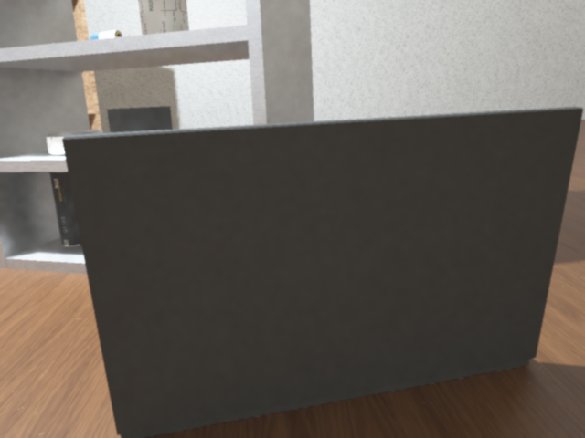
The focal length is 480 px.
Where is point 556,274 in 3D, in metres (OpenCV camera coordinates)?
(0.353, 0.074, 0.646)

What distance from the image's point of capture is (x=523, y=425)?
35.7 centimetres

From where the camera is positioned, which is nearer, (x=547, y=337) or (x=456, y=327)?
(x=456, y=327)

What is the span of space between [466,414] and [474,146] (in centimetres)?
20.5

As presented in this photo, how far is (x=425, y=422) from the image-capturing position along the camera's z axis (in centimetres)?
36.5

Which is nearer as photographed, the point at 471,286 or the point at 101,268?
the point at 101,268

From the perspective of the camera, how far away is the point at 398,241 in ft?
1.166

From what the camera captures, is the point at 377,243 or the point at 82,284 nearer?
the point at 377,243

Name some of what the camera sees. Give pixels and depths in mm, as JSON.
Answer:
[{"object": "laptop", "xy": [315, 257], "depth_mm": 344}]

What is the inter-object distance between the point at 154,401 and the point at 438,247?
240mm

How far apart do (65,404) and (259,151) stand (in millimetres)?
283

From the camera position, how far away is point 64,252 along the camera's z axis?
792mm

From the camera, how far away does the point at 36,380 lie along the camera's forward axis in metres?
0.449

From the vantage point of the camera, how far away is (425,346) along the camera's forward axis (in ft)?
1.300

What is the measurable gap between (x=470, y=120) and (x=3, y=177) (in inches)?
28.54

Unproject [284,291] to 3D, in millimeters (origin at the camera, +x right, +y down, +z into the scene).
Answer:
(-6, 52, 347)

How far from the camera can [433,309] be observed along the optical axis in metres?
0.385

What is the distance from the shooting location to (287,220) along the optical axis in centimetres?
32.9
